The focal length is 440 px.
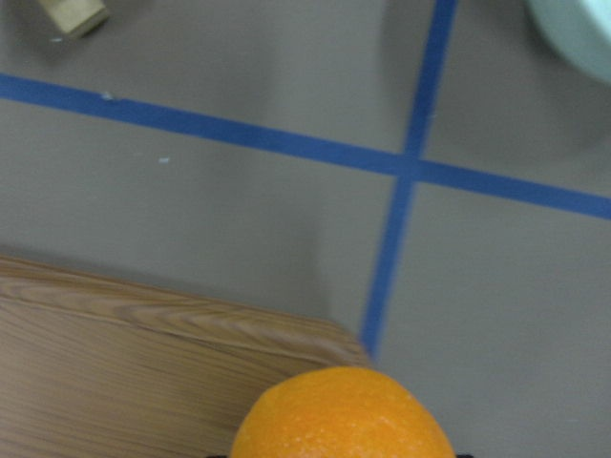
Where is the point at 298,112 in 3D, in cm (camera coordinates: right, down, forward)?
(-0.3, -5.2, 19.5)

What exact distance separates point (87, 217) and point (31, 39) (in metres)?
0.076

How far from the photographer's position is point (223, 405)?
7.34 inches

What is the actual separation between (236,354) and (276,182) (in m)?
0.076

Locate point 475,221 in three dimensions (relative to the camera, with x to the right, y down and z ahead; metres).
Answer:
(0.079, -0.004, 0.205)

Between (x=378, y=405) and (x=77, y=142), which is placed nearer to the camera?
(x=378, y=405)

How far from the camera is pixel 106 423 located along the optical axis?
0.598 ft

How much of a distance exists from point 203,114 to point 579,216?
18.0 cm

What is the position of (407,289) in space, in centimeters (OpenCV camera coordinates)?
(4.7, 2.7, 20.4)

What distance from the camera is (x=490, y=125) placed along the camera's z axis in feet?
0.665

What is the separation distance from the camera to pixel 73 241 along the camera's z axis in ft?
0.620

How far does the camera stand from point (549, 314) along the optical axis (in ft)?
0.693

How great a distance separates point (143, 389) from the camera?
0.183 m

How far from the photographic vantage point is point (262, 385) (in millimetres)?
188

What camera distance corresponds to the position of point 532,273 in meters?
0.209

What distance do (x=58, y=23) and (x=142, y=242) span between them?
91 millimetres

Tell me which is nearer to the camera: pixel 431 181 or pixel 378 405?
pixel 378 405

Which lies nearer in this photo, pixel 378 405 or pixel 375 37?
pixel 378 405

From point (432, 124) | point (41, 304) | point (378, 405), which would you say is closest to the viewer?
point (378, 405)

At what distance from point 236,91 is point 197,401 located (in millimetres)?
133

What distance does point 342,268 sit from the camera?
0.201 m

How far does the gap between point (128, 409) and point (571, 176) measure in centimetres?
22.3

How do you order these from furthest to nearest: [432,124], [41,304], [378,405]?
1. [432,124]
2. [41,304]
3. [378,405]
